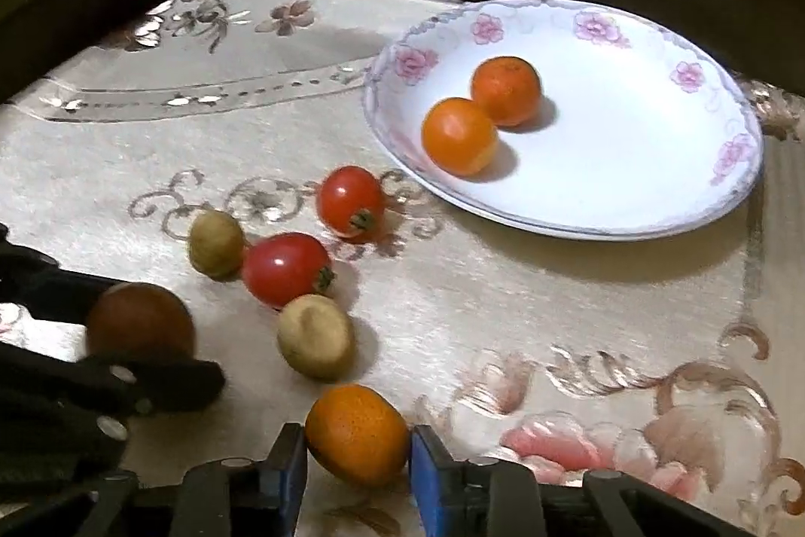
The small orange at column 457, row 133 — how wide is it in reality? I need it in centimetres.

3

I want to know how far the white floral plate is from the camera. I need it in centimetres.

23

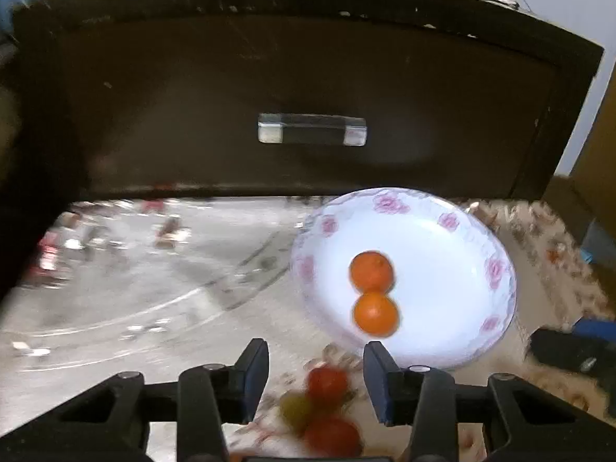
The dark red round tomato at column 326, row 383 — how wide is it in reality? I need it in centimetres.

3

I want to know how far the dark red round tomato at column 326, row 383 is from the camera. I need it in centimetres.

24

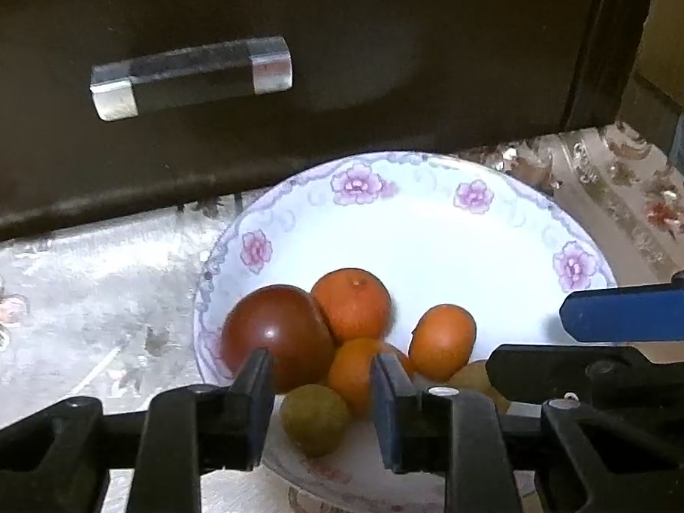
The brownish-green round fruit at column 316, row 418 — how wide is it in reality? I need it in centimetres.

2

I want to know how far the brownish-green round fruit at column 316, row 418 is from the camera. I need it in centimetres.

19

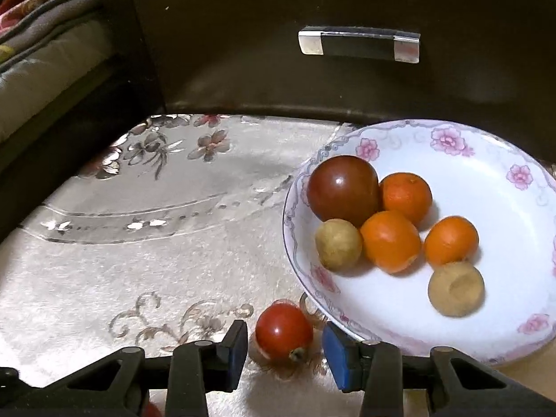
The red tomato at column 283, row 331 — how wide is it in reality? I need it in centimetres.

3

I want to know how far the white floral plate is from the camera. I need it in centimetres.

16

